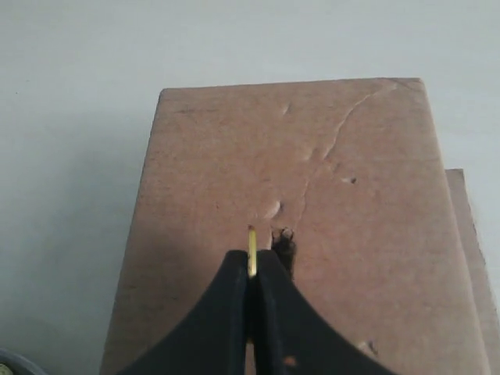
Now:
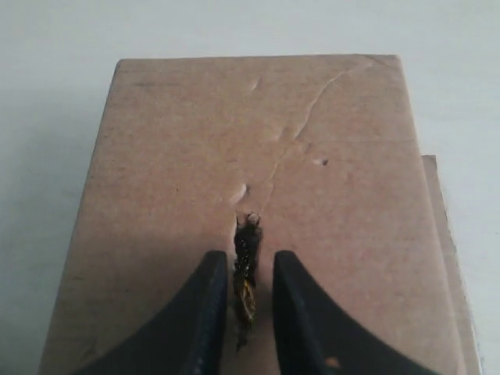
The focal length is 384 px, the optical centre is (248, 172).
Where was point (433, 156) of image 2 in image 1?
[461, 170]
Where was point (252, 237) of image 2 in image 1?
[287, 251]
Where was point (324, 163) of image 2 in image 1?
[352, 181]
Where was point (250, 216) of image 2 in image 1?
[284, 230]
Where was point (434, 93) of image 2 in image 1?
[460, 107]
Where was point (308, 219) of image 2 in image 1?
[339, 234]
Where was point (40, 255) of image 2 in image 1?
[88, 266]
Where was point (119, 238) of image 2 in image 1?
[167, 251]
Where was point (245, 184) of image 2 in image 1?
[279, 202]
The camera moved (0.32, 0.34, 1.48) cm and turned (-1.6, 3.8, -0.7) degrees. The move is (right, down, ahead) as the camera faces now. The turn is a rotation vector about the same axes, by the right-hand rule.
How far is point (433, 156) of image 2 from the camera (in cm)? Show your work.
Same point in image 1: (461, 170)
Lens distortion: small
Without the rotation = (461, 170) rotated by (1.6, -3.8, 0.7) degrees = (429, 162)
Parallax in y = 162 - 156 = 6 px, too small to triangulate
Estimated depth: about 26.5 cm
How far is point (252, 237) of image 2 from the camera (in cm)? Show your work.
Same point in image 1: (287, 251)
Lens distortion: small
Without the rotation = (287, 251) rotated by (1.6, -3.8, 0.7) degrees = (260, 240)
Parallax in x = 260 - 252 = 8 px, too small to triangulate
Estimated depth: about 14.1 cm
